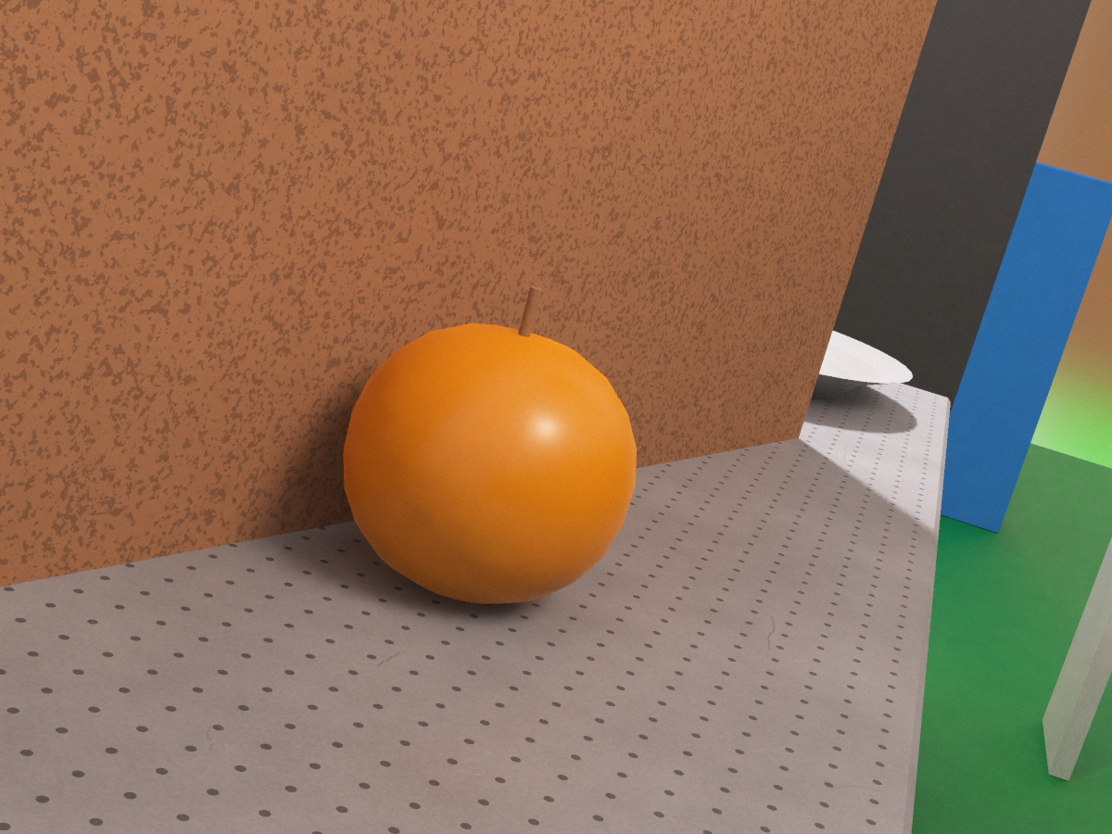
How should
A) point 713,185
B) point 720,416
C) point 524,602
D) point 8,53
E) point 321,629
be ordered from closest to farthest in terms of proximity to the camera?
point 8,53 → point 321,629 → point 524,602 → point 713,185 → point 720,416

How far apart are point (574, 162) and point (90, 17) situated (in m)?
0.147

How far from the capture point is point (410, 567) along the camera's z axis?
0.963 ft

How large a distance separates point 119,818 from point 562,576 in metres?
0.114

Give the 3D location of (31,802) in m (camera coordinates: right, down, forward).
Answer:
(-0.072, 0.053, 0.202)

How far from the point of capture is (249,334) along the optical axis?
0.948 feet

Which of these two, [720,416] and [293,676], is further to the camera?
[720,416]

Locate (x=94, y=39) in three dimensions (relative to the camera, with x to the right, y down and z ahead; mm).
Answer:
(-74, -61, 236)

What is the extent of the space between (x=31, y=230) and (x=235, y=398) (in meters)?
0.063

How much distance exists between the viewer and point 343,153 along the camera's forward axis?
29.2 cm

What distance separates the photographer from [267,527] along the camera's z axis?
1.030 feet

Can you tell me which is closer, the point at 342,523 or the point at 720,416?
the point at 342,523

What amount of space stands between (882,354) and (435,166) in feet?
1.282

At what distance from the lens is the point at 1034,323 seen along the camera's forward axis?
342.3 centimetres

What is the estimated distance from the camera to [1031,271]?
3405 mm

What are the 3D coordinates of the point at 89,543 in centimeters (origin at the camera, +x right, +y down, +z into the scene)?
(-8.7, 2.4, 27.4)

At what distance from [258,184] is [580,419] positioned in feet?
0.249

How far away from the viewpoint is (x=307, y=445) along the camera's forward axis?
0.315 meters

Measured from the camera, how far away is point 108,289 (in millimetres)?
257

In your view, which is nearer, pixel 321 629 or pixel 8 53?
pixel 8 53

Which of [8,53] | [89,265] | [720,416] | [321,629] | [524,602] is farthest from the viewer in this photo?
[720,416]

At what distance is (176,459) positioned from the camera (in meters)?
0.285
